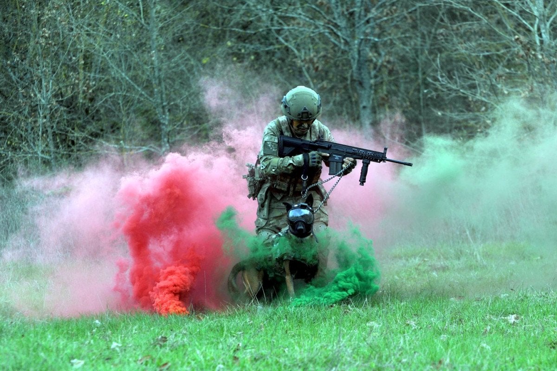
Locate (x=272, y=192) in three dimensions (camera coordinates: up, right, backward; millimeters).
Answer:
(-80, -65, -16406)

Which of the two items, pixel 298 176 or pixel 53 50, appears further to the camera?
pixel 53 50

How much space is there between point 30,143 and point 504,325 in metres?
14.8

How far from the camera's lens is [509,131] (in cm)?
2725

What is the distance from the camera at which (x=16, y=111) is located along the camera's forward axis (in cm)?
2595

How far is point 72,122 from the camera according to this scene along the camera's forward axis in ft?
93.1

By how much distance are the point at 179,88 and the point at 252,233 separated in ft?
44.0

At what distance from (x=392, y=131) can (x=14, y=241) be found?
1419cm

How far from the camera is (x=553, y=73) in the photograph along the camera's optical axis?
979 inches

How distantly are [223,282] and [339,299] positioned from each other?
8.38 ft

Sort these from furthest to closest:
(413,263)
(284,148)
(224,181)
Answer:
1. (413,263)
2. (224,181)
3. (284,148)

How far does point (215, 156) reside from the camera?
19500mm

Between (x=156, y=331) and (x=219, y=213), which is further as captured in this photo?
(x=219, y=213)

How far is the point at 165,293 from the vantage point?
15617 millimetres

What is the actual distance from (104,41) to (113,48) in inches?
12.4

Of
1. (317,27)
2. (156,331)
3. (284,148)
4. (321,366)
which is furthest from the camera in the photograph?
(317,27)

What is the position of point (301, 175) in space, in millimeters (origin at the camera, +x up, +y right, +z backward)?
(109, 245, -15336)

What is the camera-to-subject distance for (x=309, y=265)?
15.9 m

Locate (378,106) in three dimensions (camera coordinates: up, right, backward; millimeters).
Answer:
(1860, 2376, -34750)

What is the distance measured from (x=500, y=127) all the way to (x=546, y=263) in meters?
7.83

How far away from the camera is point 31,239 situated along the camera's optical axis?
73.2 ft

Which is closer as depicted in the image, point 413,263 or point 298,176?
point 298,176

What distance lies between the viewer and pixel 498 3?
2662cm
